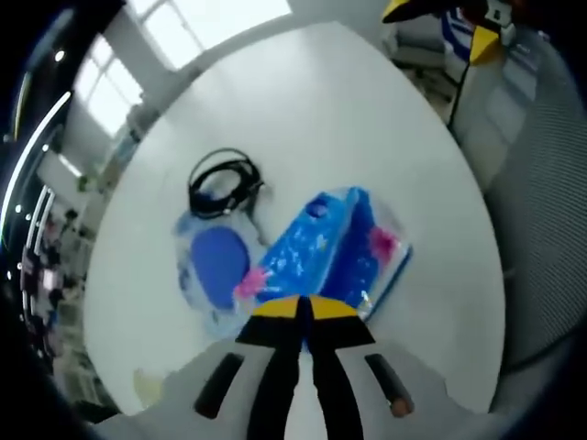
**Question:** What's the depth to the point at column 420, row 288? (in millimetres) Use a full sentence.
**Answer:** From the lens, the point at column 420, row 288 is about 135 millimetres away.

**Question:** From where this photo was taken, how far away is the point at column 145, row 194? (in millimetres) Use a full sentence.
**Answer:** The point at column 145, row 194 is at a depth of 382 millimetres.

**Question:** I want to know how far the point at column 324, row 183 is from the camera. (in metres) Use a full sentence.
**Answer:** Measured from the camera, the point at column 324, row 183 is 0.216 metres away.

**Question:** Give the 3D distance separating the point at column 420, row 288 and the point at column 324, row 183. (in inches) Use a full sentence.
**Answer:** The vector from the point at column 420, row 288 to the point at column 324, row 183 has a length of 5.8 inches.

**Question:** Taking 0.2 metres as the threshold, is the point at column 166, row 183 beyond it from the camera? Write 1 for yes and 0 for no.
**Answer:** 1

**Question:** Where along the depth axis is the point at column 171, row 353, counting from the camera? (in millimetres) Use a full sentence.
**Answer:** Along the camera's viewing axis, the point at column 171, row 353 is 169 millimetres out.

